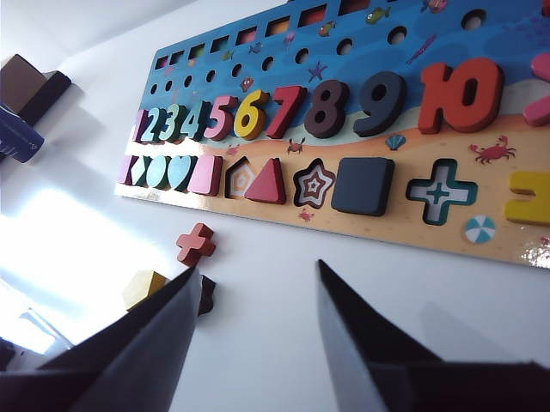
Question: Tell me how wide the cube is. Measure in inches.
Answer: About 1.3 inches, judging by the image.

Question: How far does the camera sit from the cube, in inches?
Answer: Maybe 8.7 inches.

